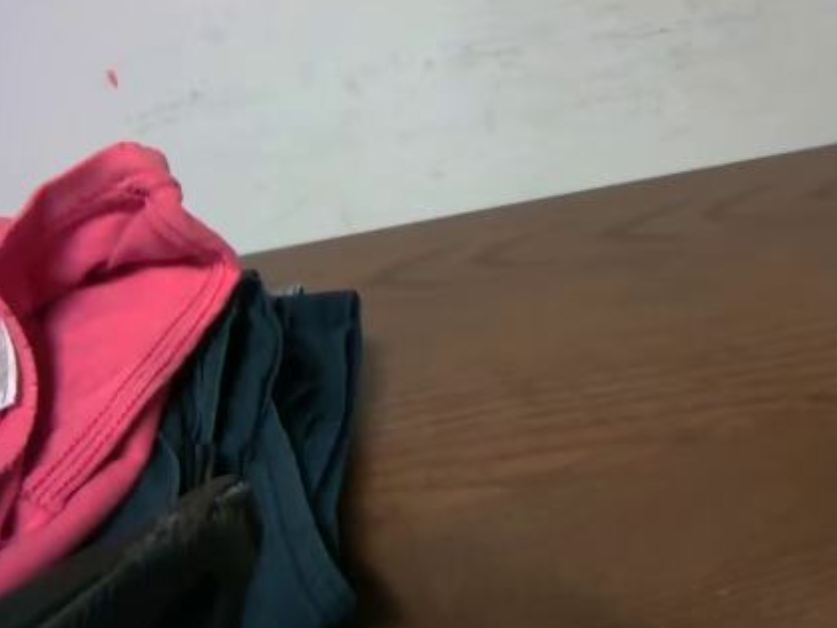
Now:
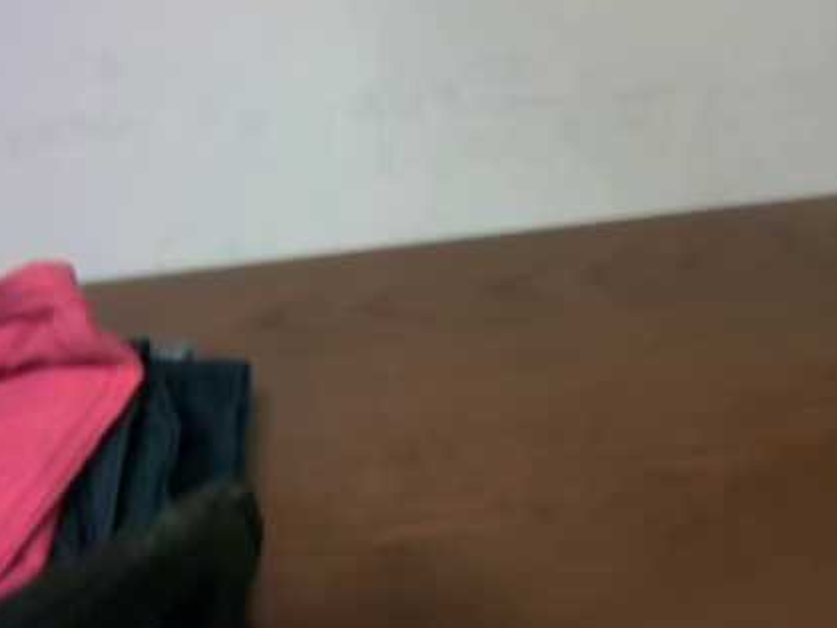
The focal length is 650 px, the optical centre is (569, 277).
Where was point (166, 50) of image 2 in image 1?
[271, 15]
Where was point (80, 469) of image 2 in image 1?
[181, 369]
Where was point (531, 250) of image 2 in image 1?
[648, 197]
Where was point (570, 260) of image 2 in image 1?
[693, 203]
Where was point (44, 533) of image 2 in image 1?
[147, 428]
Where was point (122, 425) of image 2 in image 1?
[223, 328]
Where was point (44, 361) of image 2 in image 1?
[145, 262]
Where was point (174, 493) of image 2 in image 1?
[278, 405]
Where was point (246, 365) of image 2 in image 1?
[355, 294]
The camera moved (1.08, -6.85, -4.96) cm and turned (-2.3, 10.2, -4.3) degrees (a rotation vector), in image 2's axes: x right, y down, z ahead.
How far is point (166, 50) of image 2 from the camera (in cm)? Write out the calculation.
In image 1: (271, 15)
Lens distortion: small
Corrected for the turn = (271, 15) rotated by (2.3, -10.2, 4.3) degrees = (134, -75)
Shift in y = -75 - 50 = -125 px
Pixels from centre = -75 - 277 = -352 px
Depth = (focal length * move down - pixels from centre * move ahead) / shift = (650 * (-6.85) - (-352) * (-4.96)) / (-125) = (-4452.5 - 1745.92) / (-125) = -6198.42 / (-125) = 49.6 cm
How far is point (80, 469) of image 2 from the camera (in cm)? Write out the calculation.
In image 1: (181, 369)
Lens distortion: small
Corrected for the turn = (181, 369) rotated by (2.3, -10.2, 4.3) degrees = (0, 315)
Shift in y = 315 - 469 = -154 px
Pixels from centre = 315 - 277 = 38 px
Depth = (focal length * move down - pixels from centre * move ahead) / shift = (650 * (-6.85) - 38 * (-4.96)) / (-154) = (-4452.5 - (-188.48)) / (-154) = -4264.02 / (-154) = 27.7 cm
